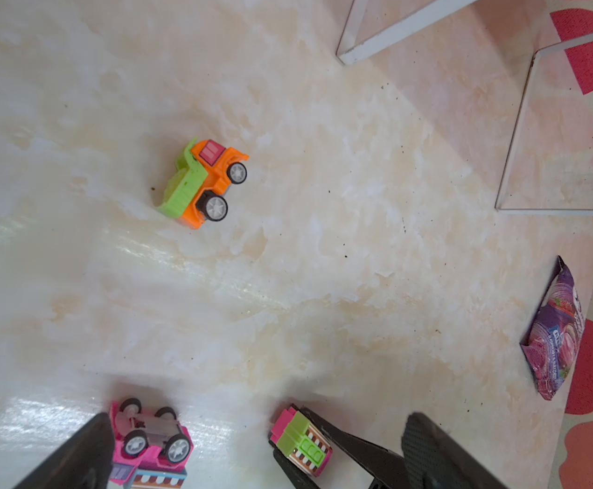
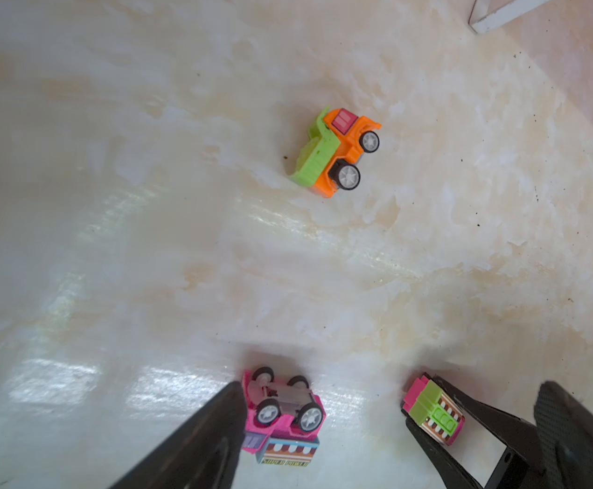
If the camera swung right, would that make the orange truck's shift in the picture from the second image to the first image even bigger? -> Yes
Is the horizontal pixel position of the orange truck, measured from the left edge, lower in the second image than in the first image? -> No
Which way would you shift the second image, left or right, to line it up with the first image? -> Left
